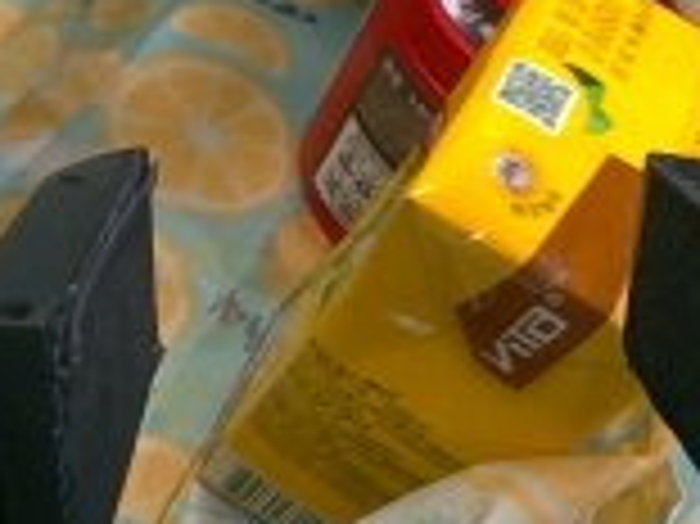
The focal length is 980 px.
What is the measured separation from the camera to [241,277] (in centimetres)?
22.9

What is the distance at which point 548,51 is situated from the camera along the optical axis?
0.14 meters

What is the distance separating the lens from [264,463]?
181 mm

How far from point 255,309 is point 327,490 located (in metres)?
0.06

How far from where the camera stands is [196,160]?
0.790ft

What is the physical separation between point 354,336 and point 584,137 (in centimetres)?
4.2

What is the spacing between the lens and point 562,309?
0.12 m

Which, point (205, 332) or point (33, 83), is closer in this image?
point (33, 83)

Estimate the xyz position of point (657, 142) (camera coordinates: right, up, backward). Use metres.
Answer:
(0.043, 0.017, -0.139)

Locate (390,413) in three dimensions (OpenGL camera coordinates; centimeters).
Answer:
(0.6, -2.3, -15.1)

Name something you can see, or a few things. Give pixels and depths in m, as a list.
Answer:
- red round tin (435,29): 0.190 m
- yellow drink carton (494,259): 0.120 m

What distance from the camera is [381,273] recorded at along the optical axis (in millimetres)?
129

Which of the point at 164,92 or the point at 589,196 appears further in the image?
the point at 164,92

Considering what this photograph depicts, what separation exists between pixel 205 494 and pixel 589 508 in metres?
0.09

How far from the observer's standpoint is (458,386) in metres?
0.14

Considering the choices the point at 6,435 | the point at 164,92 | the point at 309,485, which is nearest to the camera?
the point at 6,435

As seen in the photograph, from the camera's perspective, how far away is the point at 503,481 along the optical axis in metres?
0.13
